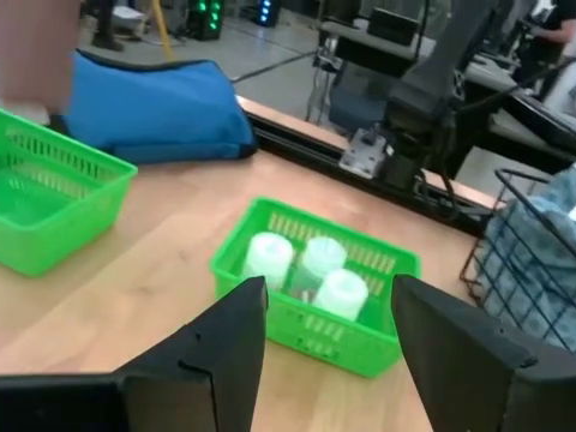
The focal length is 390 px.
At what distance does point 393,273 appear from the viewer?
0.344 m

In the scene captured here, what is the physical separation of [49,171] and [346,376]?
310 millimetres

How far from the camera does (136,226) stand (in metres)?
0.358

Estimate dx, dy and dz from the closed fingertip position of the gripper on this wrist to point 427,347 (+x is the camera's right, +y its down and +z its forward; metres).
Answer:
(0.019, 0.009, -0.025)

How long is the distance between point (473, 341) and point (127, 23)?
15.299 ft

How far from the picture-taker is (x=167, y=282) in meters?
0.313

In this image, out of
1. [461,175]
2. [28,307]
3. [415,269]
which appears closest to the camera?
[28,307]

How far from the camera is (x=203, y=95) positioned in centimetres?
48.2

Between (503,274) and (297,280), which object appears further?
(503,274)

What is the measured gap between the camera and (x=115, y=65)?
1.569 ft

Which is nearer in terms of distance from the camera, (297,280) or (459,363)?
(459,363)

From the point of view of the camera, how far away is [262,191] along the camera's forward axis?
472 mm

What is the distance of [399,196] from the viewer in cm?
54.0

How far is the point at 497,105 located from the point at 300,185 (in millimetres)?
614

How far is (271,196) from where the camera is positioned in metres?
0.470

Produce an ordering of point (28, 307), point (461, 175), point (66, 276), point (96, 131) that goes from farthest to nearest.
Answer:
1. point (461, 175)
2. point (96, 131)
3. point (66, 276)
4. point (28, 307)

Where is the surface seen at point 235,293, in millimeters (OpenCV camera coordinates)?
(-12, 18, 92)

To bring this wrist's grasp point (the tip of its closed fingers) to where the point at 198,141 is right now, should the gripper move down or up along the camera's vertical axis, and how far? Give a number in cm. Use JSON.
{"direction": "up", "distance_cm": 11.0}

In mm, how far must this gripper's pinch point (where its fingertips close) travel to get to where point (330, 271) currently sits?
180

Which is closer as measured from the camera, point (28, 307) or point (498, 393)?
point (498, 393)

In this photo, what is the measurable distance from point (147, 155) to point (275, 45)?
209.38 inches

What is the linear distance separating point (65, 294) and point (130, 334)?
0.058 metres

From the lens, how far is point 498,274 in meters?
0.362

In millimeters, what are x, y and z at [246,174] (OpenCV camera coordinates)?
(-52, -52, 496)

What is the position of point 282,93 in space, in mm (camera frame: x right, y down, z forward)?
(-49, -1179, 3739)

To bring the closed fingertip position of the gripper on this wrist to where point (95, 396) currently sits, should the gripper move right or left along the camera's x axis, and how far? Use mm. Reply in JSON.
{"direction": "left", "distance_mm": 29}

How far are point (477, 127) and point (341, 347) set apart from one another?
29.67 inches
